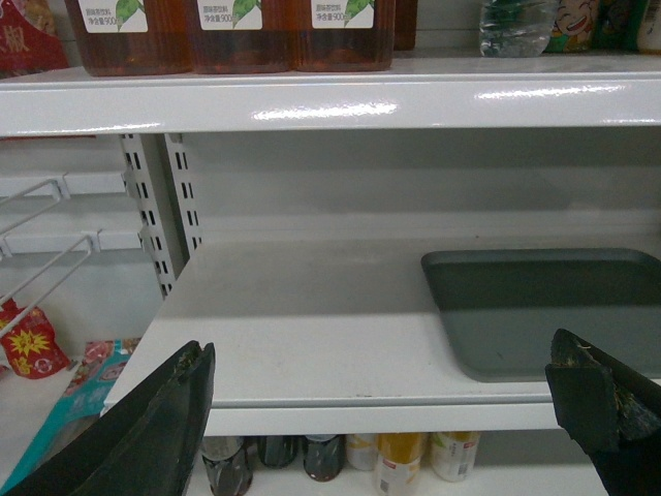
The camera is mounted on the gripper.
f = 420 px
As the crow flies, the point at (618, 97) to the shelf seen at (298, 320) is 387 mm.
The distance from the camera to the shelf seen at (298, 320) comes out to 515 mm.
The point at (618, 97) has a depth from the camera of 247 mm.
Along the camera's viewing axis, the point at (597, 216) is 687 mm out.
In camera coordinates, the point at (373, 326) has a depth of 502 mm.
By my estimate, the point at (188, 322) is 516 mm from the camera.
